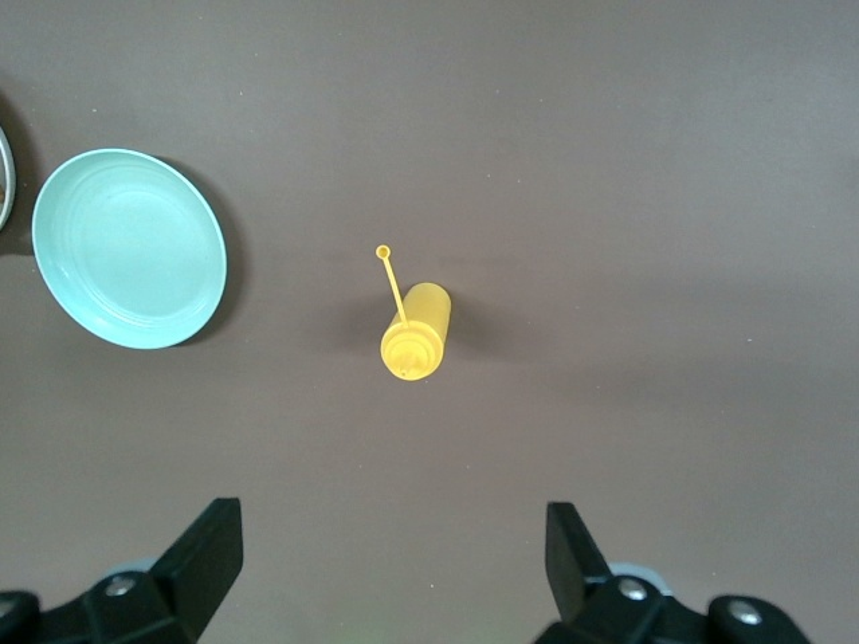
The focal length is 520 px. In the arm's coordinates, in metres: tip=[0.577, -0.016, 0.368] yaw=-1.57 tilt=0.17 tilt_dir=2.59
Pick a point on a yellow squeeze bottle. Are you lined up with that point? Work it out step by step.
Yellow squeeze bottle: pixel (412, 341)
Where the gripper would land: (449, 294)
Offset right in the picture ≈ -0.020 m
Offset up in the picture ≈ -0.009 m
Picture right, in the arm's axes = (cos(yaw), sin(yaw)) = (cos(-1.57), sin(-1.57)) = (0.001, -1.000)
Picture up, in the arm's axes = (-sin(yaw), cos(yaw)) = (1.000, 0.001)
Move = offset right · picture right + offset up · picture up = -0.020 · (0.001, -1.000) + (-0.009) · (1.000, 0.001) = (-0.009, 0.020) m
Target = tip + move = (0.577, -0.016) + (-0.009, 0.020) = (0.568, 0.004) m
Length of the move = √((-0.009)² + 0.020²) = 0.022 m
Lined up (within 0.02 m)? 0.022 ≥ 0.02, so no
